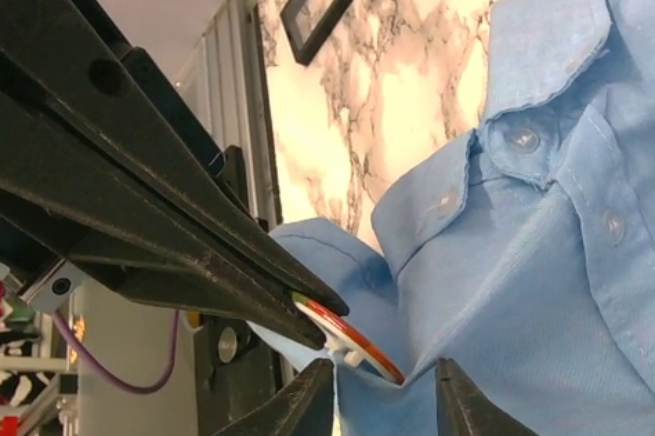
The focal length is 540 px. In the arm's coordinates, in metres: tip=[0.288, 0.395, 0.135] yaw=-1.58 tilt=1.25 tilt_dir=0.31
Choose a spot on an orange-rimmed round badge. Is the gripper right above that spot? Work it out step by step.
Orange-rimmed round badge: at (344, 341)
Going straight down, the gripper lands at: (383, 371)
Gap right in the picture ≈ 0.000 m
Gap up in the picture ≈ 0.007 m
Picture right, in the arm's axes = (cos(yaw), sin(yaw)) = (cos(-1.58), sin(-1.58)) = (-0.009, -1.000)
Picture up, in the arm's axes = (-sin(yaw), cos(yaw)) = (1.000, -0.009)
Move = gap right · picture right + gap up · picture up = 0.000 · (-0.009, -1.000) + 0.007 · (1.000, -0.009) = (0.007, 0.000) m
New position = tip + move = (0.288, 0.395) + (0.007, 0.000) = (0.295, 0.395) m
Length of the move = √(0.007² + 0.000²) = 0.007 m
Lined up (within 0.02 m)? 0.007 < 0.02, so yes
